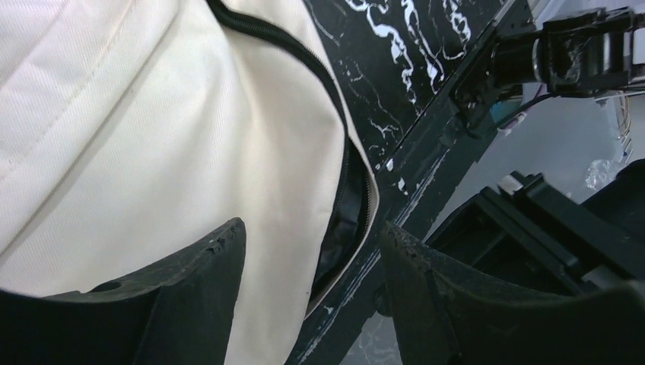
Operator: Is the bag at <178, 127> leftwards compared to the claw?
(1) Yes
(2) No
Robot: (1) Yes
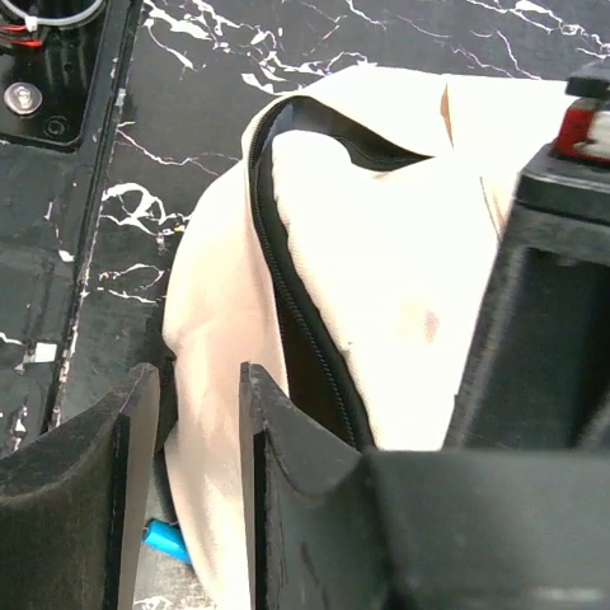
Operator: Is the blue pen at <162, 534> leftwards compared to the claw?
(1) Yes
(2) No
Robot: (1) Yes
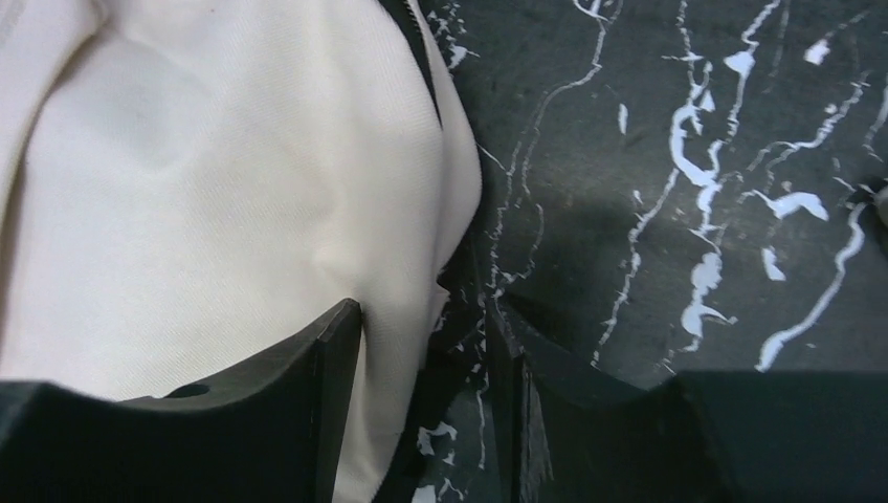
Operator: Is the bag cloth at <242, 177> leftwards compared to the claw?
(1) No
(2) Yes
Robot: (2) Yes
